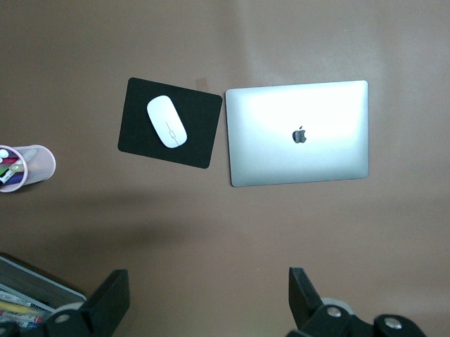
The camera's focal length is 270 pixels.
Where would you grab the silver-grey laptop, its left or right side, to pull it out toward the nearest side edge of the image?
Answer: Right.
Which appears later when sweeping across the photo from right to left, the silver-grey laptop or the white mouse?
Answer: The white mouse.
